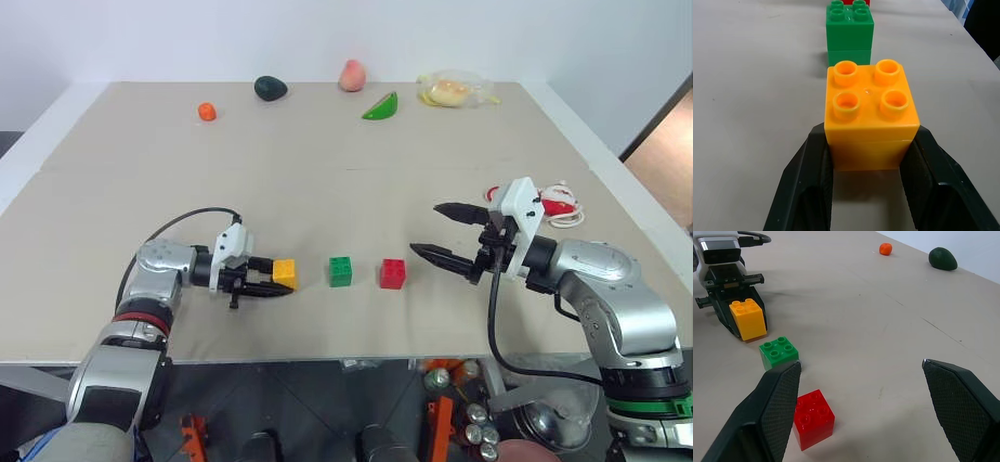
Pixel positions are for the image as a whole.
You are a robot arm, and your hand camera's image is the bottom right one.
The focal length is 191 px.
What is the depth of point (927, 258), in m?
0.639
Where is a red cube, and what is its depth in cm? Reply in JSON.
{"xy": [813, 419], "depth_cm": 14.5}
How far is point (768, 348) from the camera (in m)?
0.195
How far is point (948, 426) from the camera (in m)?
0.078
